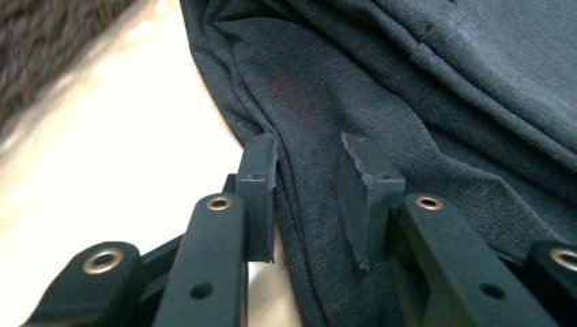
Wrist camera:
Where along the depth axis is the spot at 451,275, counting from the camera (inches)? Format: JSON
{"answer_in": 2}
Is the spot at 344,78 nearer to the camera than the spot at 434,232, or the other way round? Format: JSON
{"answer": "spot at 434,232"}
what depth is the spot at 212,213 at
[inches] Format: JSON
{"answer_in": 3}
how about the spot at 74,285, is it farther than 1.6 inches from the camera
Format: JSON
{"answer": true}
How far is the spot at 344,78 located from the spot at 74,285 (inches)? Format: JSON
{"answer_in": 5}
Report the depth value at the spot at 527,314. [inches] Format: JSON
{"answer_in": 2}
